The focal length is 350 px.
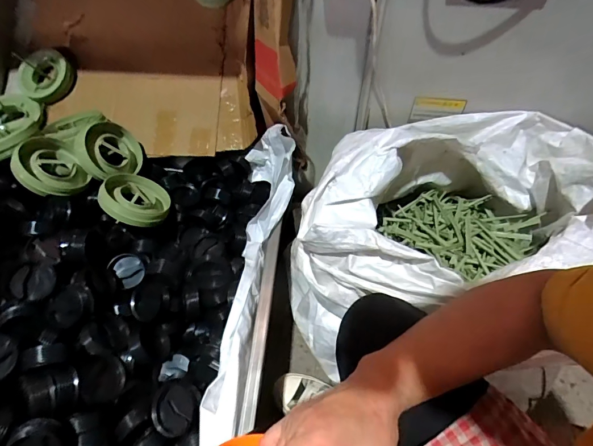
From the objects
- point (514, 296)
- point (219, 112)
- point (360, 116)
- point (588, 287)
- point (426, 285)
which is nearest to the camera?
point (588, 287)

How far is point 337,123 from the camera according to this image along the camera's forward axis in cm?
83.6

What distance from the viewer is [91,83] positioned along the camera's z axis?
84.6 cm

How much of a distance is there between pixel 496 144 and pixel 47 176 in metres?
0.866

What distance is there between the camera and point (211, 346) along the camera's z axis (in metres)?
0.569

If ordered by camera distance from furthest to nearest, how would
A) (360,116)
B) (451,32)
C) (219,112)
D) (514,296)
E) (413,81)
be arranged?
(219,112)
(360,116)
(413,81)
(451,32)
(514,296)

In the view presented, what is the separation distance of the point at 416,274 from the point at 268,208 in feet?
1.154

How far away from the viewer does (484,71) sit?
62.5 cm

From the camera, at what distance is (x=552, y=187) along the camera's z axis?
2.203 feet

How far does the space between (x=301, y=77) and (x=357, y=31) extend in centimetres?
13.2

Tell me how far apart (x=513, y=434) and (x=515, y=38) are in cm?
58.0

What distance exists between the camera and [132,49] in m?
0.906

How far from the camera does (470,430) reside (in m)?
0.319

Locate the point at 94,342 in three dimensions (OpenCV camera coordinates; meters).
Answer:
(-0.306, 0.180, 0.534)

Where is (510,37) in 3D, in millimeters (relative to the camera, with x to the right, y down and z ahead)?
(351, -302, 577)

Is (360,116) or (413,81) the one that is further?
(360,116)

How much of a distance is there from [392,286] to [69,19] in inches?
39.17

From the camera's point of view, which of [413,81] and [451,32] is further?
[413,81]

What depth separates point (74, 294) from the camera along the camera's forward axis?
0.556 meters

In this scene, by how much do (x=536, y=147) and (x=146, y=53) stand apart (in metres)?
0.934

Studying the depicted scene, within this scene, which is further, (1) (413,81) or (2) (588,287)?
(1) (413,81)

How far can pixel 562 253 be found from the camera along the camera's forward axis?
0.463m

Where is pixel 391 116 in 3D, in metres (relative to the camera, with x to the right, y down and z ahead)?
(0.195, -0.220, 0.730)
